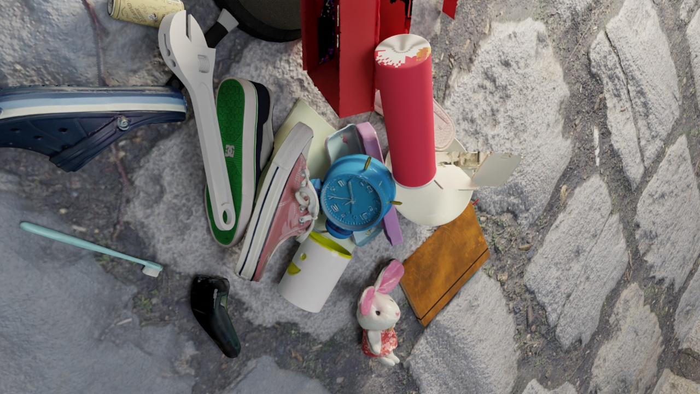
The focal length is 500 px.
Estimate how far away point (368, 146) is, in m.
0.80
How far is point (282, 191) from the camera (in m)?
0.67
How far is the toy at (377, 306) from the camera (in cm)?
93.0
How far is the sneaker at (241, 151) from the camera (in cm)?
70.8
